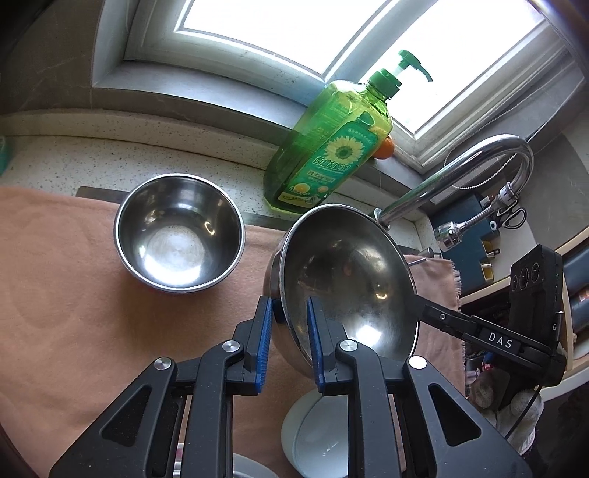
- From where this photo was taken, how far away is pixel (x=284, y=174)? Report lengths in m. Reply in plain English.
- The z-distance from the camera to pixel (x=284, y=174) is 0.289 m.
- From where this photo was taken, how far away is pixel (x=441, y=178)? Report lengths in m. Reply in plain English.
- The z-distance from the camera to pixel (x=441, y=178) is 0.208 m.
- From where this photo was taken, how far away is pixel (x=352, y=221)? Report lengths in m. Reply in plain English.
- The z-distance from the camera to pixel (x=352, y=221) is 0.190 m.
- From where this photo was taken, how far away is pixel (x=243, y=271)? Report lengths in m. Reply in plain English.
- The z-distance from the camera to pixel (x=243, y=271) is 0.231 m.
